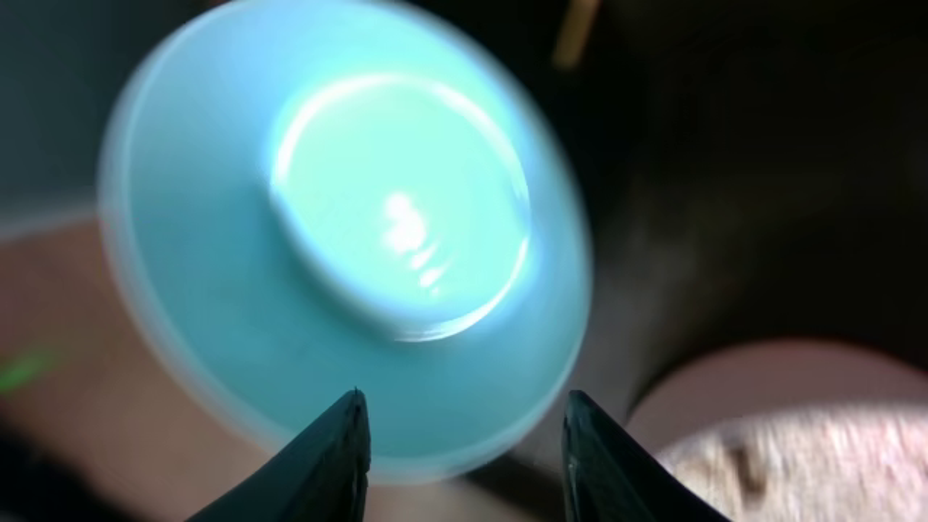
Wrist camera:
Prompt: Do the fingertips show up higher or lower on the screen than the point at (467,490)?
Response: In the photo, the fingertips appear higher than the point at (467,490).

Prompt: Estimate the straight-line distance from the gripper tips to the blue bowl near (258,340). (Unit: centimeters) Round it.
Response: Around 9 cm, I'd say.

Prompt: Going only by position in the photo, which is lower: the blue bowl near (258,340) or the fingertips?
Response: In the photo, the fingertips appear lower than the blue bowl near (258,340).

